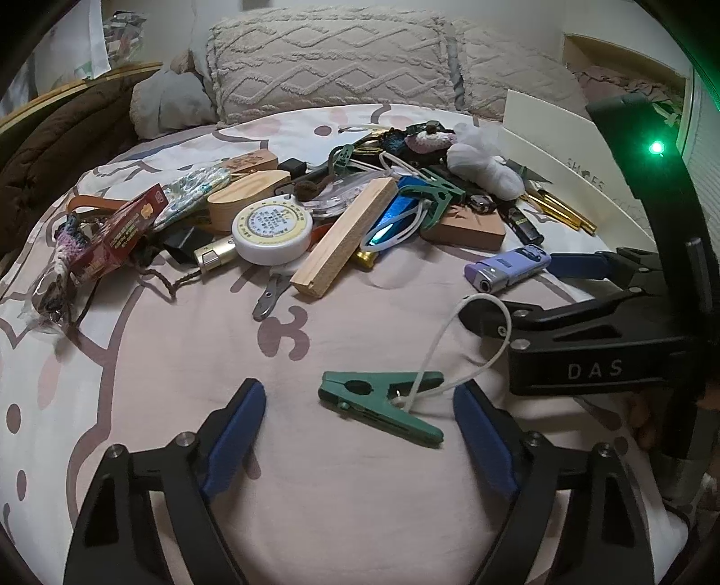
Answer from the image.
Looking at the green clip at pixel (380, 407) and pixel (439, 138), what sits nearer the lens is the green clip at pixel (380, 407).
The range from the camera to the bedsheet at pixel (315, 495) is 81 millimeters.
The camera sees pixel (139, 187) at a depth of 267 millimeters.
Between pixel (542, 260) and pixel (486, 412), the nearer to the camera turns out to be pixel (486, 412).
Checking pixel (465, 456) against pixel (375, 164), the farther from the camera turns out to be pixel (375, 164).
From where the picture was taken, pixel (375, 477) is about 86 millimeters away.
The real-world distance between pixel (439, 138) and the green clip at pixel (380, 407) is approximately 259 millimeters.
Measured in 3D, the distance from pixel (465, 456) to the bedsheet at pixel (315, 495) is 58 millimeters.
